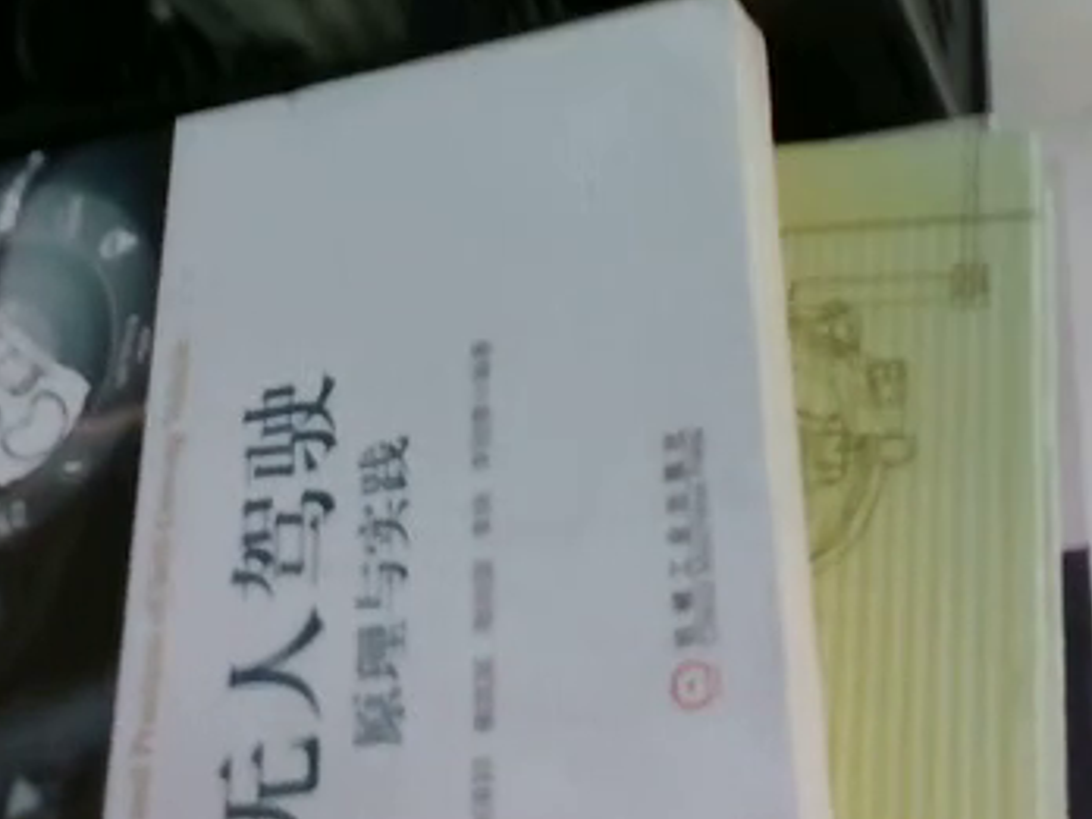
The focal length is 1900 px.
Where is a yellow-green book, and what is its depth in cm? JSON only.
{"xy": [914, 233], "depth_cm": 29.3}
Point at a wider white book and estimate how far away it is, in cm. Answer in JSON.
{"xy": [268, 506], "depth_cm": 29.4}
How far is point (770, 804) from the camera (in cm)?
24.1
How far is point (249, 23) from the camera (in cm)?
39.4
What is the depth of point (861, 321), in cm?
28.8
